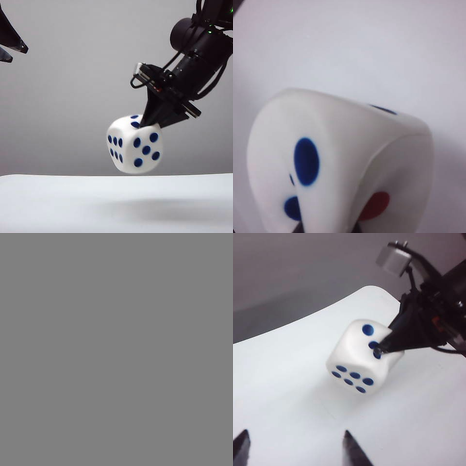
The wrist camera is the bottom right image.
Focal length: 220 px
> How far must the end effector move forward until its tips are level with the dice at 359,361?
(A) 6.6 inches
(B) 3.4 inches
A
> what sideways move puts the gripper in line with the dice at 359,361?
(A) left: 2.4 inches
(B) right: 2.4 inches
B
